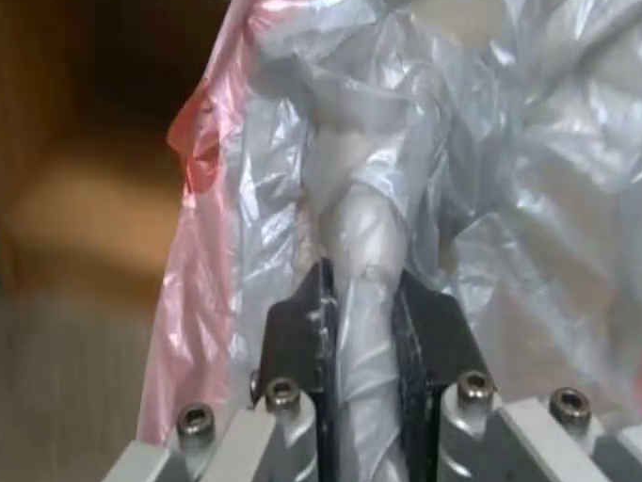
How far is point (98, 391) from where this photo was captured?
16.14 inches

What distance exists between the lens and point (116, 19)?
592mm

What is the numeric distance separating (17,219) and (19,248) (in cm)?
2.2

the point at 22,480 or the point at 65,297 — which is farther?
the point at 65,297

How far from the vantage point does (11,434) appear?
0.376 m

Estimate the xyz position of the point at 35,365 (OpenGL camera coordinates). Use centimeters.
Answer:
(-25.6, -8.4, -40.8)

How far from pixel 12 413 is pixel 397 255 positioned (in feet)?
1.296

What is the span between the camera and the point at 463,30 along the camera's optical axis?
14.9cm

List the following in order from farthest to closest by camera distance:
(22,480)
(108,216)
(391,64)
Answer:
(108,216)
(22,480)
(391,64)

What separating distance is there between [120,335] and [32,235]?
0.341 feet

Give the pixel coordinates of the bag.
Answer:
(473, 129)

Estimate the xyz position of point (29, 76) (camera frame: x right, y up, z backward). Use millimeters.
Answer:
(-259, 110, -408)

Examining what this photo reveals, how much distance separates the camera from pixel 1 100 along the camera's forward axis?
14.65 inches

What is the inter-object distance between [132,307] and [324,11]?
1.244 feet

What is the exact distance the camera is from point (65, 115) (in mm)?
488

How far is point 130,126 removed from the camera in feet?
1.751

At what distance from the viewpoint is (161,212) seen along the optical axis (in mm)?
470

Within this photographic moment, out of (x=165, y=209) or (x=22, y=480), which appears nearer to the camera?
(x=22, y=480)
